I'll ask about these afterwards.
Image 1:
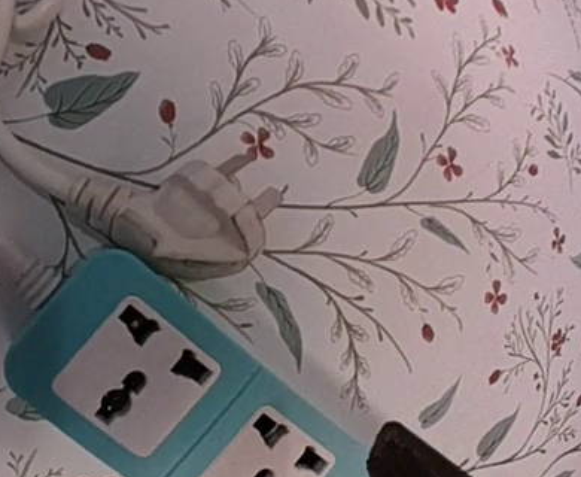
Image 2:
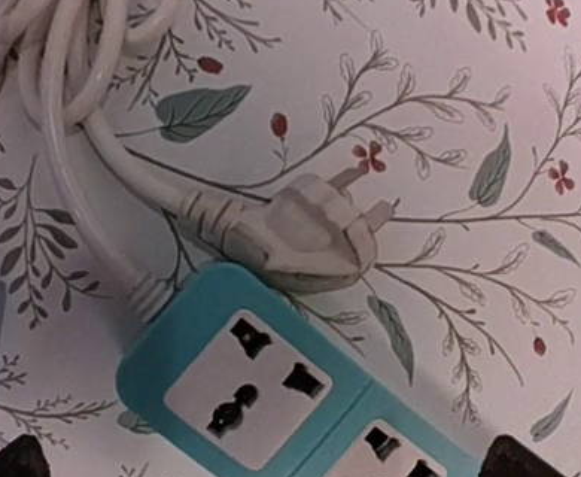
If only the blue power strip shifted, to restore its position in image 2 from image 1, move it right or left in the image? Right.
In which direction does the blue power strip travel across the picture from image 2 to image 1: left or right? Left.
